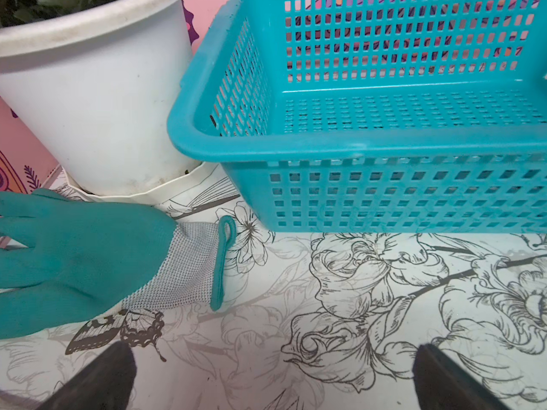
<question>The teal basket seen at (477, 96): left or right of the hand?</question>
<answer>Right, as far as I can tell.</answer>
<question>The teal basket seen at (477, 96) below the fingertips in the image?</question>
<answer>No.</answer>
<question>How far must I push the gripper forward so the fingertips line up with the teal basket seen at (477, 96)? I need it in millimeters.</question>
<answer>259 mm.</answer>
